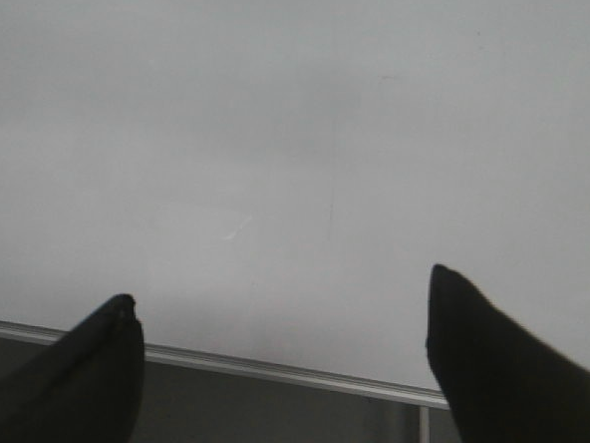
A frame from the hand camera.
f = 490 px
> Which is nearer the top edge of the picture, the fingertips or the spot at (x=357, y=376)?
The fingertips are closer to the top edge than the spot at (x=357, y=376).
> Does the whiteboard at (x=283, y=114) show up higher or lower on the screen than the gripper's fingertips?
In the picture, the whiteboard at (x=283, y=114) appears higher than the gripper's fingertips.
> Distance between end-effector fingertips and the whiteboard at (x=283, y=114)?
Looks like 20.5cm.
